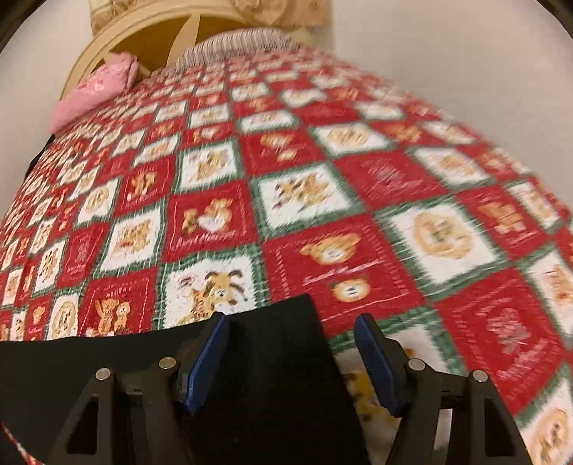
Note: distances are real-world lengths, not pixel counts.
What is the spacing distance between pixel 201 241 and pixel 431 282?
19.7 centimetres

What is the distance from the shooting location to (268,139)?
1.054 ft

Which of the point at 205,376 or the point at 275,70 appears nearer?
the point at 205,376

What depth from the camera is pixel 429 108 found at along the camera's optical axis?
1.331 ft

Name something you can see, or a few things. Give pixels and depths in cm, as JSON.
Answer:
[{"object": "pants", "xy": [279, 373], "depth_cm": 11.8}]

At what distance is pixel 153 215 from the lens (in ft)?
0.811

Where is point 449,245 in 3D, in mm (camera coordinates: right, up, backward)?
(135, -8, -162)

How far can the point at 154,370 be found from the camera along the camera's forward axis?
63 mm

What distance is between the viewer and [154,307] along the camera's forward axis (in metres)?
0.166

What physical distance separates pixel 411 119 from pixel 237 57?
0.882m

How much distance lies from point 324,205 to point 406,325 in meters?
0.134

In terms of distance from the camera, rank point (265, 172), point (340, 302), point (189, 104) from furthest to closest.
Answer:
point (189, 104), point (265, 172), point (340, 302)

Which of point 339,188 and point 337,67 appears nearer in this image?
point 339,188

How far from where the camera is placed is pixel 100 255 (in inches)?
8.47

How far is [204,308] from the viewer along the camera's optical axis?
16.0 centimetres

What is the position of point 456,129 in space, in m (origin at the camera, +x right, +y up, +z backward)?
(0.322, 0.207, -0.335)

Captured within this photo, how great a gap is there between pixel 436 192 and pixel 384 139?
124mm

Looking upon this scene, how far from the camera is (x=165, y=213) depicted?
24.6 cm
